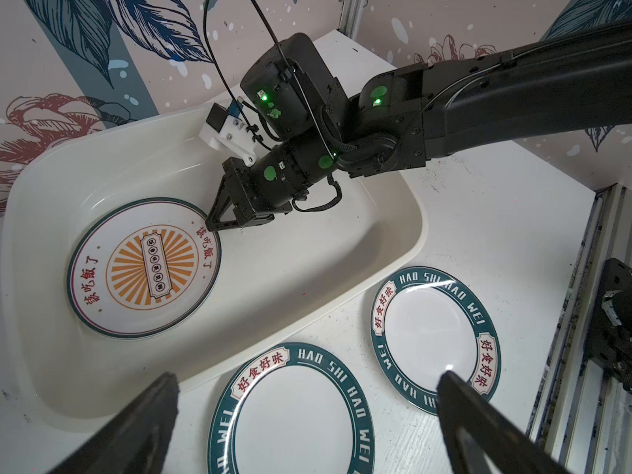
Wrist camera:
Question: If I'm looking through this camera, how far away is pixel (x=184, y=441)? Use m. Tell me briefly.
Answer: Relative to the camera, pixel (x=184, y=441) sits at a depth of 0.290 metres.

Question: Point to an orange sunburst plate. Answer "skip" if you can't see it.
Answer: (x=143, y=267)

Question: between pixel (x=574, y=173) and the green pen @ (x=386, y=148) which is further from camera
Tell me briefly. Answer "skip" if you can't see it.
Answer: skip

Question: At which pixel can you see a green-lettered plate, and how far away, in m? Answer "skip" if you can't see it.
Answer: (x=290, y=419), 0.310 metres

